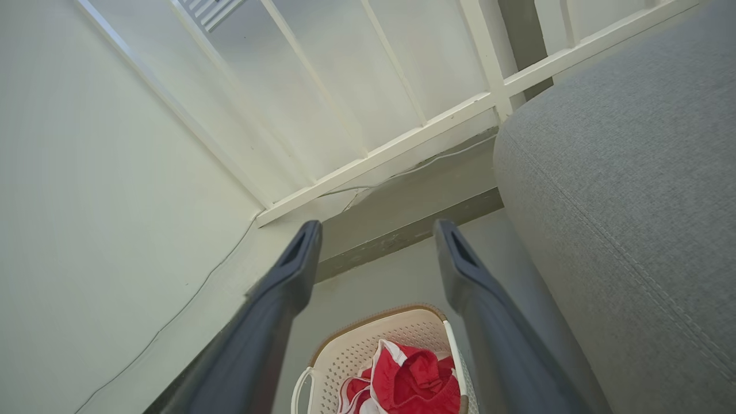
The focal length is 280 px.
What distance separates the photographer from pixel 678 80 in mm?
259

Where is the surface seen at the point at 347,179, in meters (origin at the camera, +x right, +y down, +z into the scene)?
(-0.059, -0.083, 0.879)

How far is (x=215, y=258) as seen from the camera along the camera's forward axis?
93.6cm

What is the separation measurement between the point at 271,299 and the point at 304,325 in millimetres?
832

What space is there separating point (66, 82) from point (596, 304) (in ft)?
3.725

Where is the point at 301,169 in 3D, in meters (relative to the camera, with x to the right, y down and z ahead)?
(-0.204, -0.114, 0.884)

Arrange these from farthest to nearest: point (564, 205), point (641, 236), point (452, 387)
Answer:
point (452, 387) > point (564, 205) > point (641, 236)

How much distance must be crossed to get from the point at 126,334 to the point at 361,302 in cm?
71.5

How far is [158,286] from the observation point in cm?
85.3

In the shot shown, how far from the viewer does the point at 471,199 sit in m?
0.743

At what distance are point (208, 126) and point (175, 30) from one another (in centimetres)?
28.1

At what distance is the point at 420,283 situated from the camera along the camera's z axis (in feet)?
2.341

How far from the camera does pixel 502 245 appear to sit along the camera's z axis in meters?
0.661

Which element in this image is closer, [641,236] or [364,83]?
[641,236]

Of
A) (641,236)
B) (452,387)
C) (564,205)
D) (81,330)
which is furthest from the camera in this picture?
(81,330)

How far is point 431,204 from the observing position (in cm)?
81.1

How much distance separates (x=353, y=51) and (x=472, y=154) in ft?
1.658

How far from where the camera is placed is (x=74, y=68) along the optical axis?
2.259ft

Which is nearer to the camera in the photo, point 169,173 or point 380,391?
point 380,391

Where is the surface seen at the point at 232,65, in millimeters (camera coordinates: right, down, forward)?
(-437, -458, 909)

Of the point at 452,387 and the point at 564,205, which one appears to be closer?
the point at 564,205

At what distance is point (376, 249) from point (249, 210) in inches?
18.50

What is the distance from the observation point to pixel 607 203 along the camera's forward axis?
0.781ft
